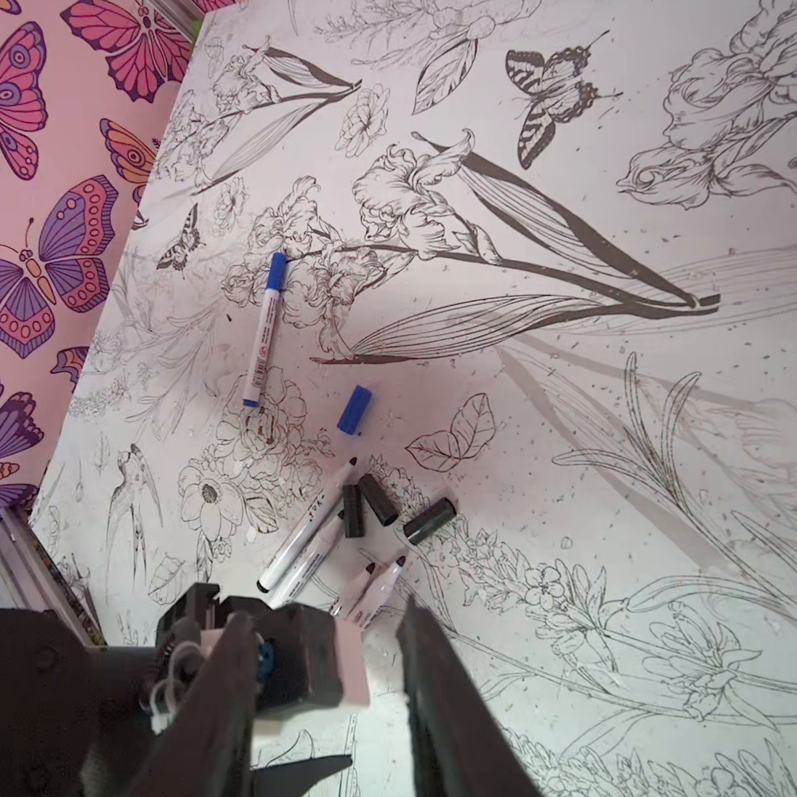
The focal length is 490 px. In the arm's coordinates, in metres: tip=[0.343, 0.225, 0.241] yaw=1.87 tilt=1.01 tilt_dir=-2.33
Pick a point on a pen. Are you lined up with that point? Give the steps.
Pen: pixel (278, 257)
Going straight down, the gripper lands at: (579, 586)
Error right in the image ~ -0.210 m
Error up in the image ~ 0.263 m
Image right, in the arm's axes = (cos(yaw), sin(yaw)) = (cos(1.87), sin(1.87)) = (-0.295, 0.956)
Image up, in the arm's axes = (-sin(yaw), cos(yaw)) = (-0.956, -0.295)
Move = error right * image right + error up * image up = -0.210 * (-0.295, 0.956) + 0.263 * (-0.956, -0.295) = (-0.189, -0.278) m
Goal = tip + move = (0.343, 0.225) + (-0.189, -0.278) = (0.154, -0.053) m
Length of the move = sqrt((-0.189)**2 + (-0.278)**2) = 0.336 m
Lined up (within 0.02 m)? 0.336 >= 0.02, so no
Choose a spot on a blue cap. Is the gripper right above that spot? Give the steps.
Blue cap: pixel (361, 397)
Going straight down, the gripper lands at: (579, 586)
Error right in the image ~ -0.127 m
Error up in the image ~ 0.121 m
Image right, in the arm's axes = (cos(yaw), sin(yaw)) = (cos(1.87), sin(1.87)) = (-0.295, 0.956)
Image up, in the arm's axes = (-sin(yaw), cos(yaw)) = (-0.956, -0.295)
Move = error right * image right + error up * image up = -0.127 * (-0.295, 0.956) + 0.121 * (-0.956, -0.295) = (-0.078, -0.157) m
Goal = tip + move = (0.343, 0.225) + (-0.078, -0.157) = (0.265, 0.068) m
Length of the move = sqrt((-0.078)**2 + (-0.157)**2) = 0.175 m
Lined up (within 0.02 m)? 0.175 >= 0.02, so no
